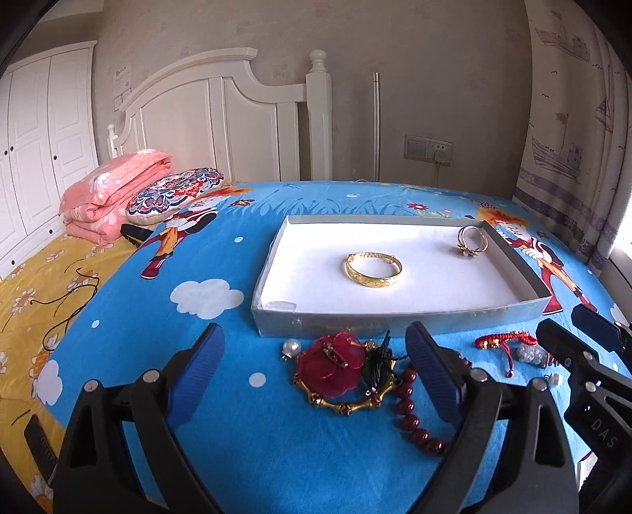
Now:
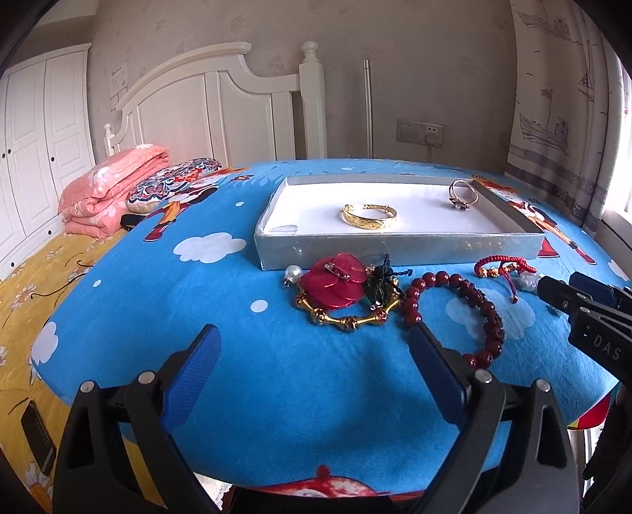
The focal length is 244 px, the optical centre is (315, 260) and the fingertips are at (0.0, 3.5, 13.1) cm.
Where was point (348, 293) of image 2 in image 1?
[344, 380]
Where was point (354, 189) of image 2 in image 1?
[358, 231]
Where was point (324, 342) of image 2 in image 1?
[319, 424]
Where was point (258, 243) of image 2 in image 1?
[255, 315]
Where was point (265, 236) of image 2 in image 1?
[263, 310]
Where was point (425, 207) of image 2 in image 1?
[431, 254]
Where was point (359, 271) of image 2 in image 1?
[357, 355]
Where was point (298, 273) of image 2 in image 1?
[297, 348]
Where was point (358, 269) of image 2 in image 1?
[356, 352]
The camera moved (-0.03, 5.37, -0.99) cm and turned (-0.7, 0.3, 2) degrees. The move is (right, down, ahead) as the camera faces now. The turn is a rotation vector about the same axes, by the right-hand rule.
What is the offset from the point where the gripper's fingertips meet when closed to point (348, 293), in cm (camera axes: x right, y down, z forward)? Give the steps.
Match in image 1: (344, 380)
Lens distortion: too large to triangulate
Depth by eye ≈ 15.2 cm
Right of the camera = (x − centre x) × depth / focal length = (348 − 315) × 15.2 / 244 = 2.1 cm
Down from the camera = (y − centre y) × depth / focal length = (293 − 260) × 15.2 / 244 = 2.1 cm
Offset = (right, down, depth) − fingertips = (2.1, 2.1, 15.2) − (0.0, 3.5, 13.1) = (2.1, -1.4, 2.1) cm
Between the fingers? no
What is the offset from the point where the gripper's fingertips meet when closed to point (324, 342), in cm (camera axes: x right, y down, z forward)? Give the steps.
Match in image 1: (319, 424)
Lens distortion: too large to triangulate
Depth by eye ≈ 14.1 cm
Right of the camera ≈ 0.6 cm
Down from the camera ≈ 4.9 cm
Offset = (right, down, depth) − fingertips = (0.6, 4.9, 14.1) − (0.0, 3.5, 13.1) = (0.6, 1.4, 1.0) cm
Between the fingers? maybe
